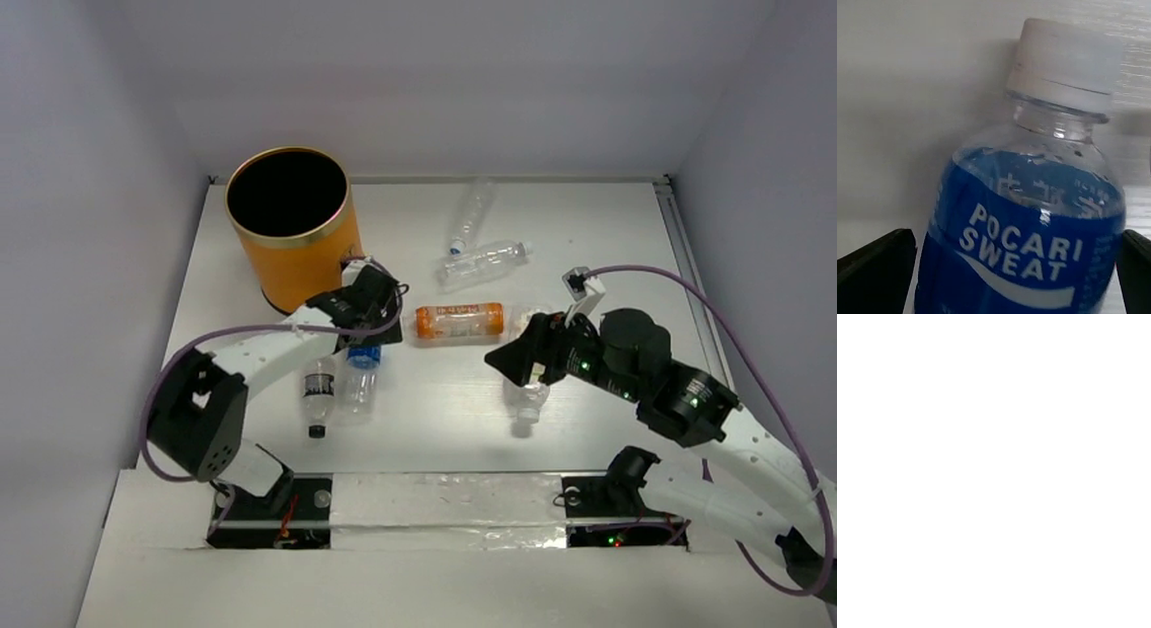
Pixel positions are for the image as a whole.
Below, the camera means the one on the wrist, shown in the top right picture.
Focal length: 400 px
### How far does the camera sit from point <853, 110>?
Roughly 0.159 metres

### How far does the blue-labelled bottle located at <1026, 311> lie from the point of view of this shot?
Roughly 0.104 metres

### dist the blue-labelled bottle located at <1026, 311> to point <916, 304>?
Roughly 0.037 metres

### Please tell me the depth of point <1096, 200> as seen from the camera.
Roughly 0.107 metres

